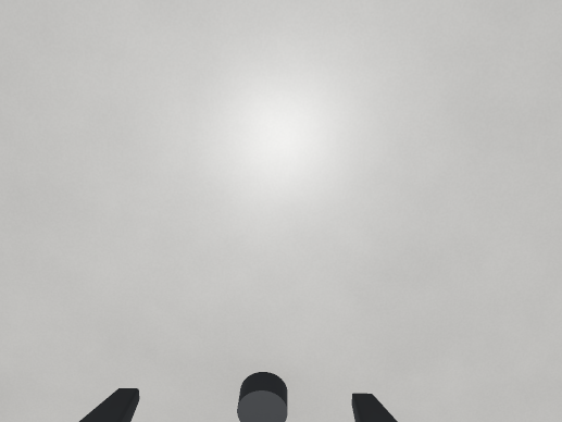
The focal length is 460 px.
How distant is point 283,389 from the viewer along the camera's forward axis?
6.34 inches

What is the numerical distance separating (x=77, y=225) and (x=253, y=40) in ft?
0.274

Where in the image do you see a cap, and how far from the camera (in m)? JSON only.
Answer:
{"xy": [263, 402], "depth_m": 0.156}

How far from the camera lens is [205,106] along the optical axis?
0.465 feet

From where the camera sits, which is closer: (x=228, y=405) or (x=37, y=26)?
(x=37, y=26)

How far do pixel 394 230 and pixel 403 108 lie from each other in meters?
0.039

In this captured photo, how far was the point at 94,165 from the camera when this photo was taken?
0.482ft

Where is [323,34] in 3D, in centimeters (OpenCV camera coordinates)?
(1.2, -5.2, 13.6)

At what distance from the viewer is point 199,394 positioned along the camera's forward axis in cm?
16.9

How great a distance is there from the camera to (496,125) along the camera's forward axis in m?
0.142

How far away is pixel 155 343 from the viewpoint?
163 millimetres

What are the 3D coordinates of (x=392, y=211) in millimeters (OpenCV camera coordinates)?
(36, 0, 150)

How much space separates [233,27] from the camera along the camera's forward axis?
136mm

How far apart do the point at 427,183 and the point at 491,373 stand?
75 millimetres

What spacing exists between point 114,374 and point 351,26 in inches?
5.69

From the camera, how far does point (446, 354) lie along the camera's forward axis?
16.3 centimetres
